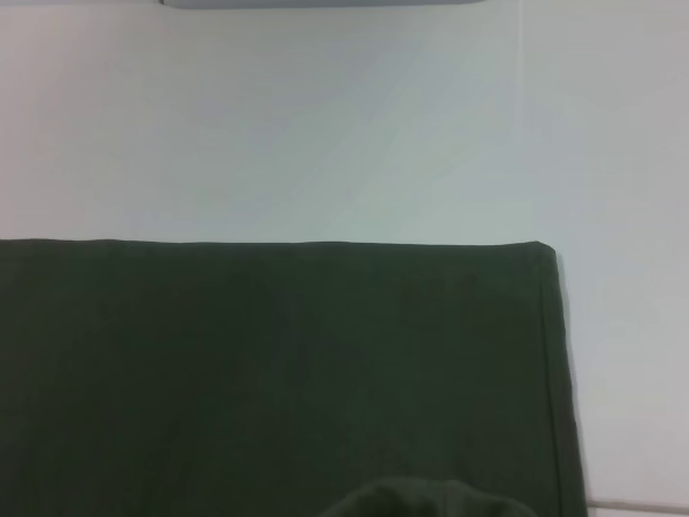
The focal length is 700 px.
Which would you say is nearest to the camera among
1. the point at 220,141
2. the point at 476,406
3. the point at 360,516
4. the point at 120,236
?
the point at 360,516

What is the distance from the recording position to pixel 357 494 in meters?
0.314

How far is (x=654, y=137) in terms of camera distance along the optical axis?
52.1cm

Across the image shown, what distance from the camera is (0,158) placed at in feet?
1.829

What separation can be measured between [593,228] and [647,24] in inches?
12.51

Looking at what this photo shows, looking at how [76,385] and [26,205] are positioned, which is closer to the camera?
[76,385]

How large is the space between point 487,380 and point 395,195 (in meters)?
0.171

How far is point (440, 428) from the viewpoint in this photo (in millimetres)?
339

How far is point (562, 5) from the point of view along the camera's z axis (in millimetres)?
703

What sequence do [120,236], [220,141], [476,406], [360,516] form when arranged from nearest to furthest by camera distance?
[360,516], [476,406], [120,236], [220,141]

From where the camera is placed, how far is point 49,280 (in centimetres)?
44.2

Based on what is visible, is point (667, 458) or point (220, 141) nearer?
point (667, 458)

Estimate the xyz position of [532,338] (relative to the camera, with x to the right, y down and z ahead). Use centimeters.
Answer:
(10.1, 4.3, 37.9)

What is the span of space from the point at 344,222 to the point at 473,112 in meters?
0.171

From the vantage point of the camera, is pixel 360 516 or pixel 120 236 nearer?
pixel 360 516

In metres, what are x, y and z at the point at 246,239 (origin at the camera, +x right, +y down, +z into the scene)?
(-0.064, -0.012, 0.461)

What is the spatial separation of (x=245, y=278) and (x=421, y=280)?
10.7cm

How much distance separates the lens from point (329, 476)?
32.3 cm

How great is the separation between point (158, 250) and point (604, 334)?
0.905ft

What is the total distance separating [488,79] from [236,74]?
225 millimetres

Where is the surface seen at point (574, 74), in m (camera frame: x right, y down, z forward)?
(0.196, -0.156, 0.600)

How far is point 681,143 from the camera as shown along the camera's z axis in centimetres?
51.3

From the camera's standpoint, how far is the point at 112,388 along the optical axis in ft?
1.220
